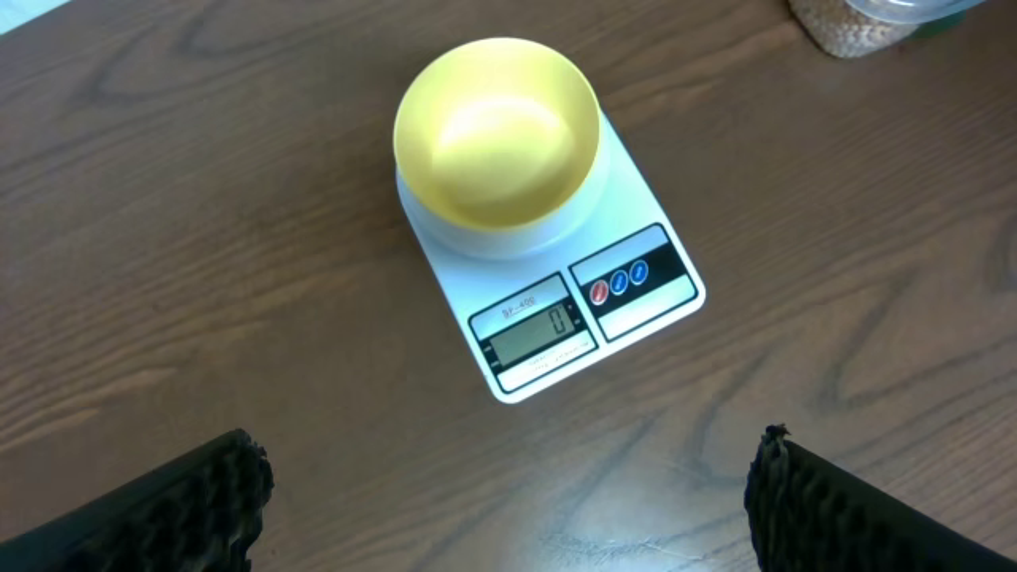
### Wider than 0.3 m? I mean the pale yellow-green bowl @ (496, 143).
no

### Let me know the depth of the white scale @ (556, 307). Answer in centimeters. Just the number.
33.1

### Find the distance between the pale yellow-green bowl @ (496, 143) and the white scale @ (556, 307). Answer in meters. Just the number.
0.111

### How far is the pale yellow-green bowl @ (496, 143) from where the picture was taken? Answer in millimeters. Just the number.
327

